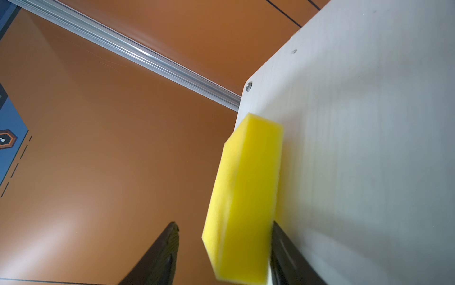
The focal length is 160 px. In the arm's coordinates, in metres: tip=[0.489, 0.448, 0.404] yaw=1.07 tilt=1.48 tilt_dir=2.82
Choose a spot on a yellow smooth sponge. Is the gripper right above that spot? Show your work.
Yellow smooth sponge: pixel (240, 215)
Where the gripper would land: (220, 229)
Error right in the picture ≈ 0.022 m
Error up in the picture ≈ -0.002 m
Picture right, in the arm's axes = (cos(yaw), sin(yaw)) = (cos(1.07), sin(1.07)) = (0.480, 0.877)
Picture up, in the arm's axes = (-sin(yaw), cos(yaw)) = (-0.877, 0.480)
Move = error right * picture right + error up * picture up = 0.022 * (0.480, 0.877) + (-0.002) * (-0.877, 0.480) = (0.012, 0.018) m
New position = tip + move = (0.489, 0.448) + (0.012, 0.018) = (0.501, 0.466) m
Distance to move = sqrt(0.012^2 + 0.018^2) = 0.022 m
Lined up (within 0.02 m)? 0.022 >= 0.02, so no
